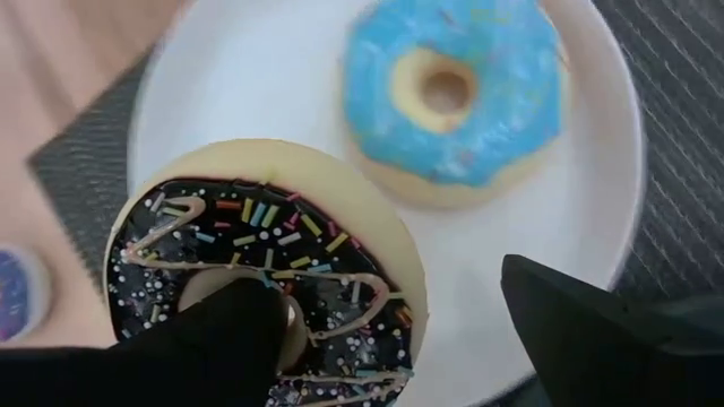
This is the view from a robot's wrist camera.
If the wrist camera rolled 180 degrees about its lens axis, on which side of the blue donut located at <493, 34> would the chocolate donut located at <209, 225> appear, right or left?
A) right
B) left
A
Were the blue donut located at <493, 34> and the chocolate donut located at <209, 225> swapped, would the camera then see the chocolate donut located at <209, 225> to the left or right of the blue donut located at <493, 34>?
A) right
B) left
A
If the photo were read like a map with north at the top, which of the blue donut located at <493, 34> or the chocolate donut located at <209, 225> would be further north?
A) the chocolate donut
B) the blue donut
B
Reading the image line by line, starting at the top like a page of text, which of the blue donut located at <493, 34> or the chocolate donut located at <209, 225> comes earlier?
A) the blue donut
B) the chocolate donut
A
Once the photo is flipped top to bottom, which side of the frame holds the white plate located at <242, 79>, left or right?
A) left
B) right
A
